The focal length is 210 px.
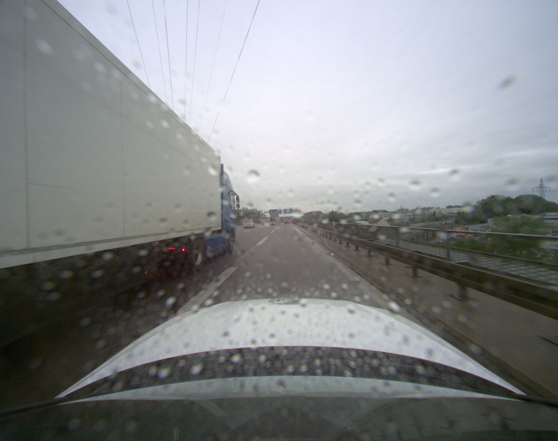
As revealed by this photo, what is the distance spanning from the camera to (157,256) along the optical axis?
3.69 metres

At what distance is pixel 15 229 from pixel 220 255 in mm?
6501

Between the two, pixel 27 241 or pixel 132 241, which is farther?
pixel 132 241

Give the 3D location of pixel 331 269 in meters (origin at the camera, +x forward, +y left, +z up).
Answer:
(6.24, -1.45, -1.49)

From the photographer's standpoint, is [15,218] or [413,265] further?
[413,265]

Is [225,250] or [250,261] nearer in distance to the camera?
[250,261]

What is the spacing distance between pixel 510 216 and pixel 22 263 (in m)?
39.4

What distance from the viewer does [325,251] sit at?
9.68 meters

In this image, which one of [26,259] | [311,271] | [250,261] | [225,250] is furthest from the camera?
[225,250]

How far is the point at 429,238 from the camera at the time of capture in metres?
5.69

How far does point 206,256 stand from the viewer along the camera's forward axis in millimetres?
6777

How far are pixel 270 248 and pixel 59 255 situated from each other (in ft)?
30.9

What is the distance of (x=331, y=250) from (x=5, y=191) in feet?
30.9

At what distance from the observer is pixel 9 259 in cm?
192

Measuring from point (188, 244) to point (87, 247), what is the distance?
293 centimetres

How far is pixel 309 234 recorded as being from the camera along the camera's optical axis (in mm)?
19229

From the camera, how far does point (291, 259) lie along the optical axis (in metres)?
8.03

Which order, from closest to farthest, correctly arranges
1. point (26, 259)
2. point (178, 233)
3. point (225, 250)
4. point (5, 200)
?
point (5, 200), point (26, 259), point (178, 233), point (225, 250)

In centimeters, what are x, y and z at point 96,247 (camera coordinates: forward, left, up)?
(275, 246, -36)

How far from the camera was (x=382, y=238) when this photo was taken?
27.7ft

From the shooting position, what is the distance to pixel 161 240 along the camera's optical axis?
385cm

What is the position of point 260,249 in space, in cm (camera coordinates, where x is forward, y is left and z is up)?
(1118, 120, -160)

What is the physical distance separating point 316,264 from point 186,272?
4.07 metres
